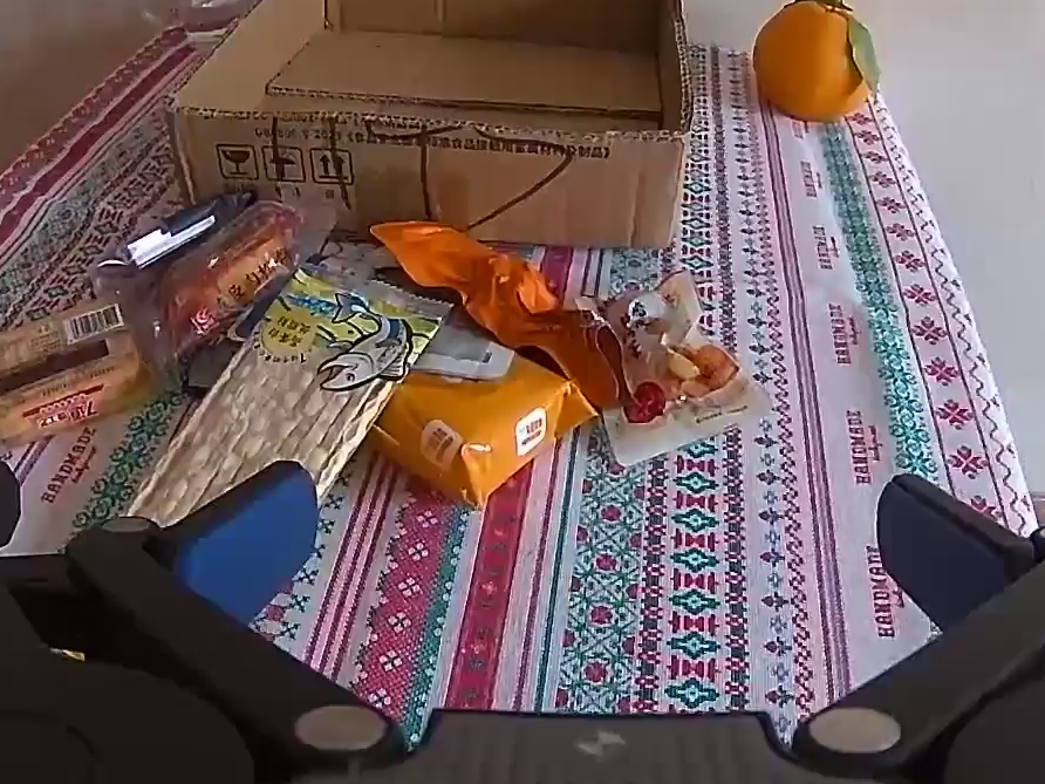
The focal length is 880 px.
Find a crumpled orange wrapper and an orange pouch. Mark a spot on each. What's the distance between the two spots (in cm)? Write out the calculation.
Crumpled orange wrapper: pixel (501, 291), depth ≈ 35.1 cm
Orange pouch: pixel (478, 431), depth ≈ 29.6 cm
Difference across the image ≈ 4.7 cm
Depth difference = 35.1 - 29.6 = 5.5 cm
Straight-line distance = √(difference across the image² + depth difference²) = √(4.7² + 5.5²) = 7.2 cm
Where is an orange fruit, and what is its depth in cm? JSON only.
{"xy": [818, 62], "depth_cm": 54.6}
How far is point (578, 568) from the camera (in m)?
0.291
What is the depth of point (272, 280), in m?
0.339
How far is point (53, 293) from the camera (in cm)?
37.1
